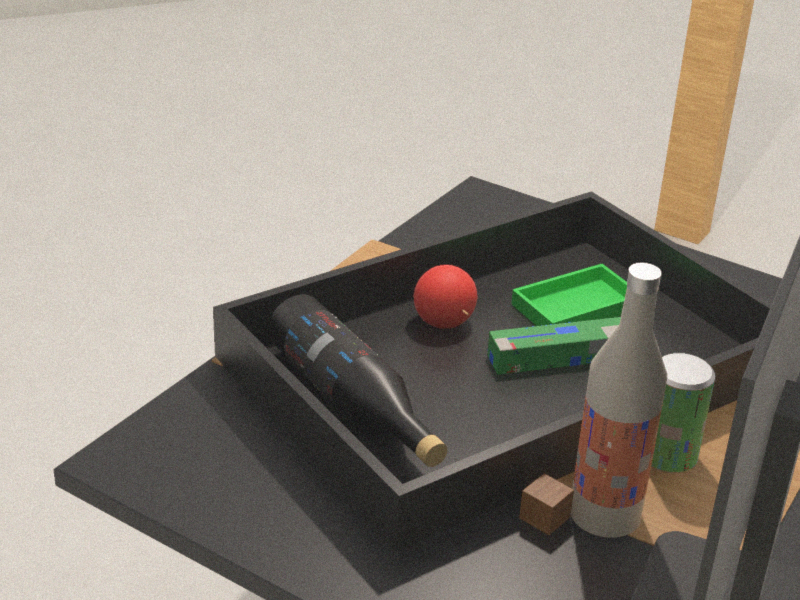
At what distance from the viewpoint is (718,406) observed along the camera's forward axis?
1560 mm

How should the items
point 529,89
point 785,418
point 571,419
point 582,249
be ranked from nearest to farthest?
1. point 785,418
2. point 571,419
3. point 582,249
4. point 529,89

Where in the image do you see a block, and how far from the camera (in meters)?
[546, 504], 1.350 meters

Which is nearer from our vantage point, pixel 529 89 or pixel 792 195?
pixel 792 195

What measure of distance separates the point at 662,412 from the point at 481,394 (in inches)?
9.39

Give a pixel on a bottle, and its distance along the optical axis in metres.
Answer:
[621,416], 1.281 metres

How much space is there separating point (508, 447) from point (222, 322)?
397 millimetres

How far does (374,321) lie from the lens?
1.69 metres

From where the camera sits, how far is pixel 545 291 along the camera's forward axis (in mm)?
1753

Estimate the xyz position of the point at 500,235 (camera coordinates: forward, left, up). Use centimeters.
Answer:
(178.1, -13.7, 8.8)

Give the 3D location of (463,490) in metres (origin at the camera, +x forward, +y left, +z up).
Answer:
(1.352, -0.066, -0.197)

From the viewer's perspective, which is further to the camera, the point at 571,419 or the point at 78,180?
the point at 78,180

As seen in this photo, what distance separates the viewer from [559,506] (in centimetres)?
135.8

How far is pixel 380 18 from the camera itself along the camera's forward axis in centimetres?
441.2

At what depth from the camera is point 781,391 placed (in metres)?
1.14

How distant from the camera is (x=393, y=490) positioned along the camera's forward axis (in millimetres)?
1303

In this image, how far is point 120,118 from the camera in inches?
144.35

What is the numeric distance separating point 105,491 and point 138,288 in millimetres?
1567

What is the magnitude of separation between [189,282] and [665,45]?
2071 mm
